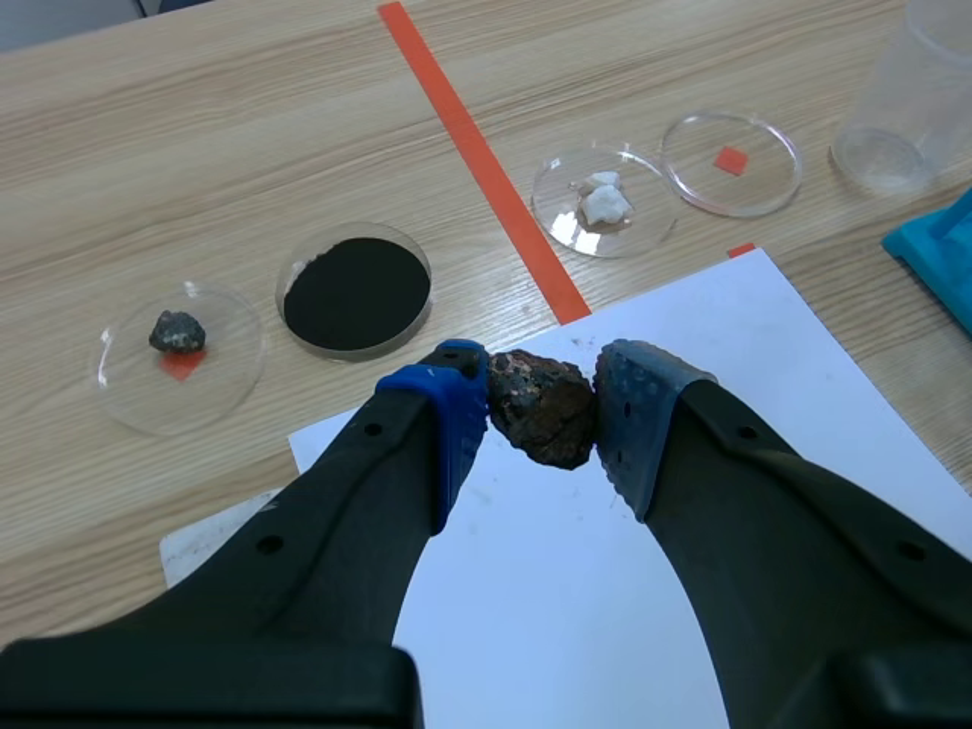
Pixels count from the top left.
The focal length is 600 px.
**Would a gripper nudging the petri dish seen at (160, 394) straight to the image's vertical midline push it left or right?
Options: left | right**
right

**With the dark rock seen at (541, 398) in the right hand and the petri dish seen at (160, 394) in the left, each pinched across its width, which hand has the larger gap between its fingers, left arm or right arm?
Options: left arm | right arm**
left arm

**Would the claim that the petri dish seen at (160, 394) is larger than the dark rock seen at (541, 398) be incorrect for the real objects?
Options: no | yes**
no

